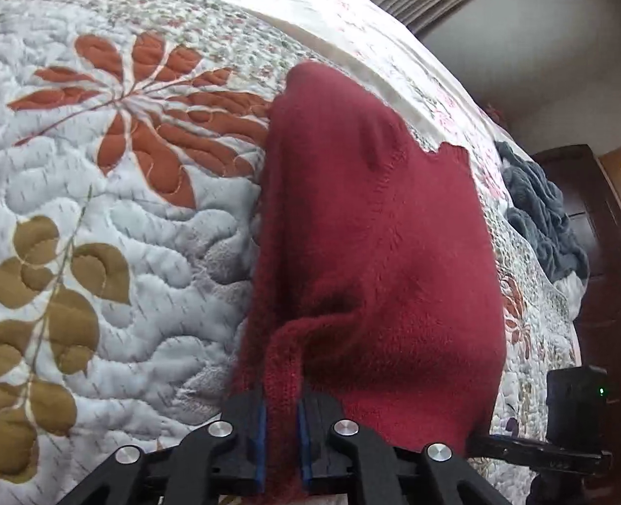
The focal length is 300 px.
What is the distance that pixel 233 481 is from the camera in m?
0.055

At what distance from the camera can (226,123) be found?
0.572 ft

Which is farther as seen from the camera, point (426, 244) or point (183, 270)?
point (426, 244)

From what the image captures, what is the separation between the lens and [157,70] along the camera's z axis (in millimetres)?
154

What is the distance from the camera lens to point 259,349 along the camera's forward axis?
4.76 inches

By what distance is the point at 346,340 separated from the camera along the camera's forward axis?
119 millimetres

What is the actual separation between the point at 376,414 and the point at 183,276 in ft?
0.356

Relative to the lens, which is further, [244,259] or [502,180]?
[502,180]

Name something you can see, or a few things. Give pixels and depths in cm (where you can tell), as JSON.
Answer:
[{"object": "dark red knitted garment", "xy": [374, 252], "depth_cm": 14.1}, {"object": "grey-blue blanket", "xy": [541, 218]}, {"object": "quilted bedspread", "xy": [34, 193], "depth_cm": 8.0}]

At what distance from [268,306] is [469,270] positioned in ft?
0.489

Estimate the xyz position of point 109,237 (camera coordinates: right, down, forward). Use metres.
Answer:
(-0.078, -0.008, 0.099)

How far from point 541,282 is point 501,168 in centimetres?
40.7

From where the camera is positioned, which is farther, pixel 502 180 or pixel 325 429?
pixel 502 180

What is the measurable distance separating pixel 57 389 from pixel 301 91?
19.7cm

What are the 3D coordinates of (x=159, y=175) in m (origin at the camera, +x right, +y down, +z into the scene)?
(-0.070, -0.038, 0.127)

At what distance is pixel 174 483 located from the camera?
45 millimetres

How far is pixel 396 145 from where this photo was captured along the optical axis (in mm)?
206

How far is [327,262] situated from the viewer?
13.5cm
